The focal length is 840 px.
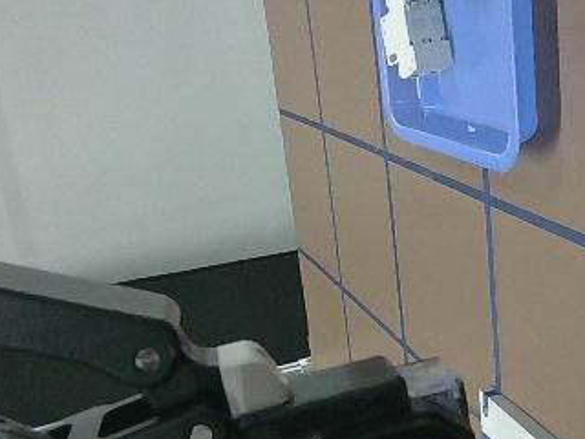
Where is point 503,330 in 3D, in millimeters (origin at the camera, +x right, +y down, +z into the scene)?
(190, 100, 747)

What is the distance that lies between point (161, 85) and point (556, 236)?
4.061 feet

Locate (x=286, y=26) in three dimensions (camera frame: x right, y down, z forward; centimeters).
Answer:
(-0.8, -28.2, 125.4)

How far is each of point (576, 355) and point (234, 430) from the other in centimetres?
51.9

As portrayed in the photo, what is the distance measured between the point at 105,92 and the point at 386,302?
35.63 inches

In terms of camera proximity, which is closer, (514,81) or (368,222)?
(514,81)

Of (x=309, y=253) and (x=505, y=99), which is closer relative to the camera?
(x=505, y=99)

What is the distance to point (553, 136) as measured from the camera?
1.987 ft

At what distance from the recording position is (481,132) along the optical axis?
700 mm

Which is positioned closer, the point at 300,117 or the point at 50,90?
the point at 300,117

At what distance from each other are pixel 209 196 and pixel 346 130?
0.786 metres

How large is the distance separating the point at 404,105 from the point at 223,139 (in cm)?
99.2

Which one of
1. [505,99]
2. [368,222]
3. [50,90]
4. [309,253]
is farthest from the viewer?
[50,90]

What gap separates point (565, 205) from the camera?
607 millimetres

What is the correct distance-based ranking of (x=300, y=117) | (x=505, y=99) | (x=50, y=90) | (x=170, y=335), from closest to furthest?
(x=170, y=335) → (x=505, y=99) → (x=300, y=117) → (x=50, y=90)

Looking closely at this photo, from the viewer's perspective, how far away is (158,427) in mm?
168

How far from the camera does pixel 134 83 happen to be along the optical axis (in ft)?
5.678

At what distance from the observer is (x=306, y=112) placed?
1231 millimetres

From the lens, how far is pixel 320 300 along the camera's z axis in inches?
53.37

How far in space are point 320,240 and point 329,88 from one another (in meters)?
0.274

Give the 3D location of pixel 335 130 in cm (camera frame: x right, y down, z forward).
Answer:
(5.7, -11.7, 112.1)

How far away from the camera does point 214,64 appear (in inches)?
68.75

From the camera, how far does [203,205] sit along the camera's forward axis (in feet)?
5.967
